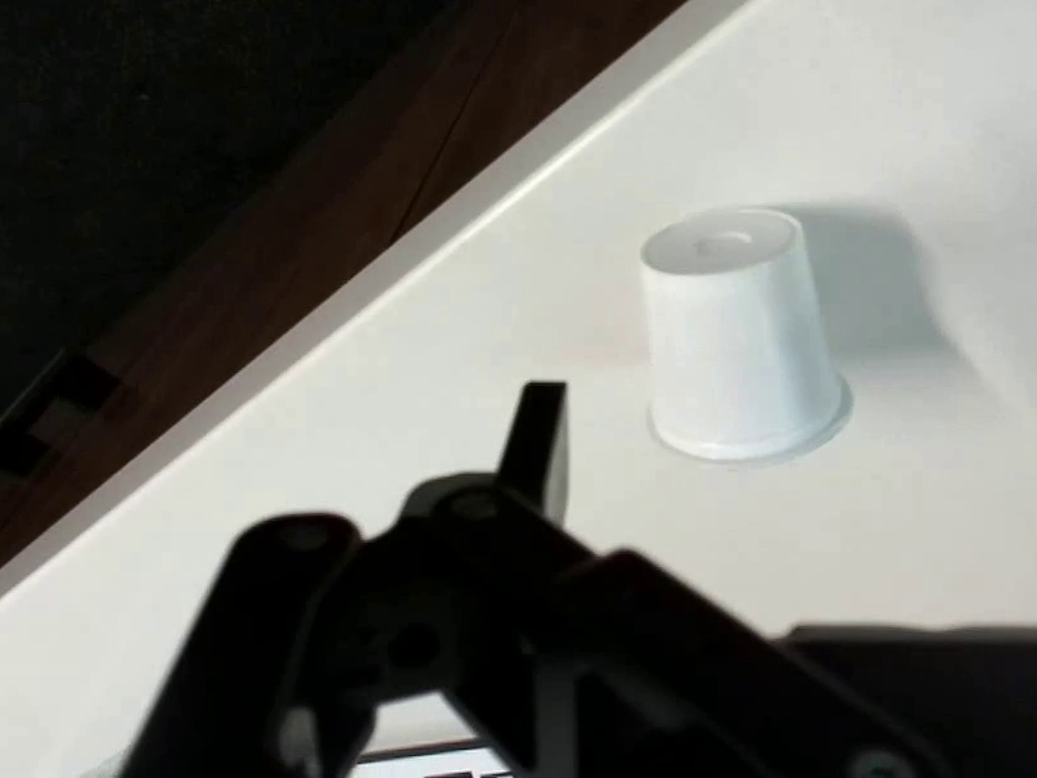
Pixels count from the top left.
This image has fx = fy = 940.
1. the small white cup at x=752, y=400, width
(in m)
roughly 0.039 metres
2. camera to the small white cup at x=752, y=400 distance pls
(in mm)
209 millimetres, roughly.
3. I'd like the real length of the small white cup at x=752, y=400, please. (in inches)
Around 2.3 inches long.
